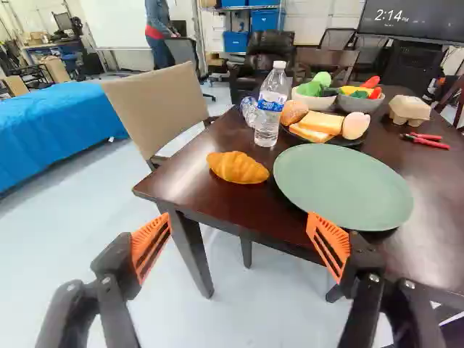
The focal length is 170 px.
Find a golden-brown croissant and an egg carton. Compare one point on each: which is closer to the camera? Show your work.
Golden-brown croissant: pixel (238, 167), depth: about 34.8 cm
Egg carton: pixel (409, 111), depth: about 55.1 cm
Comparison: 34.8 < 55.1
Closer: golden-brown croissant
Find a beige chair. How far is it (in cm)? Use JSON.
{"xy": [156, 109], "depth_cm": 73.6}
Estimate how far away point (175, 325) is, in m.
0.774
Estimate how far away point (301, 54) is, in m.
1.194
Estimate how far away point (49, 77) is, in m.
4.270
